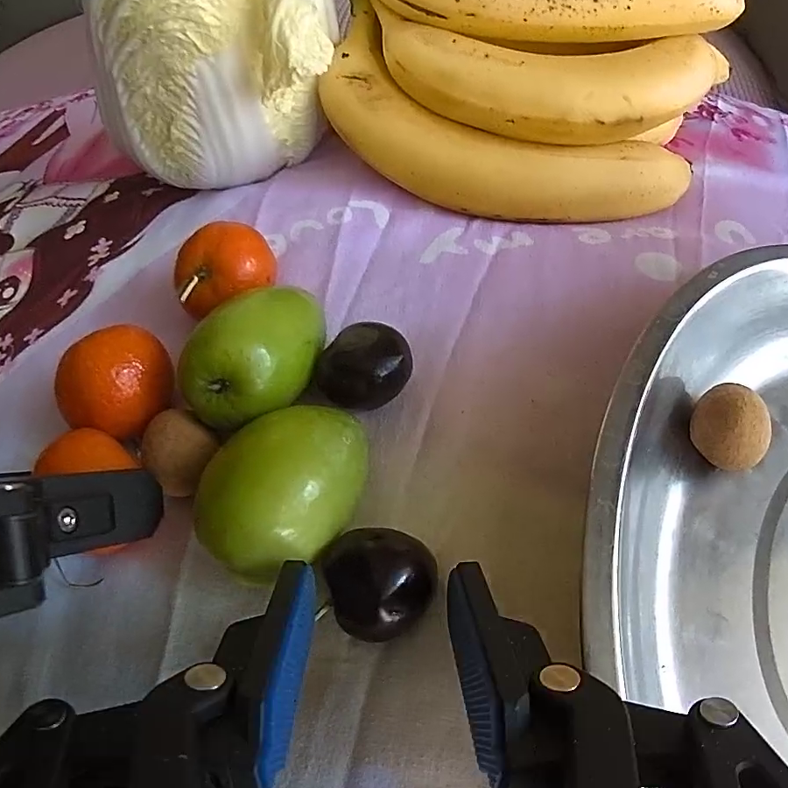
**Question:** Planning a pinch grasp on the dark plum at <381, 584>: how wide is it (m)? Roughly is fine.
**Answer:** Close to 0.03 m.

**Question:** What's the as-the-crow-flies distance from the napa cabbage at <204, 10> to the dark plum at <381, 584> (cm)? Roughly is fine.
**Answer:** They're about 19 cm apart.

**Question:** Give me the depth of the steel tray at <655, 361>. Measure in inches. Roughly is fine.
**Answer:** I'd estimate 5 in.

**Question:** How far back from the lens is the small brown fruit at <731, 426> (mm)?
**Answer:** I'd estimate 125 mm.

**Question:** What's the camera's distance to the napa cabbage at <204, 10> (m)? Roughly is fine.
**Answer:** It's 0.14 m away.

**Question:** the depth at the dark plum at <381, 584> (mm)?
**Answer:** It's 120 mm away.

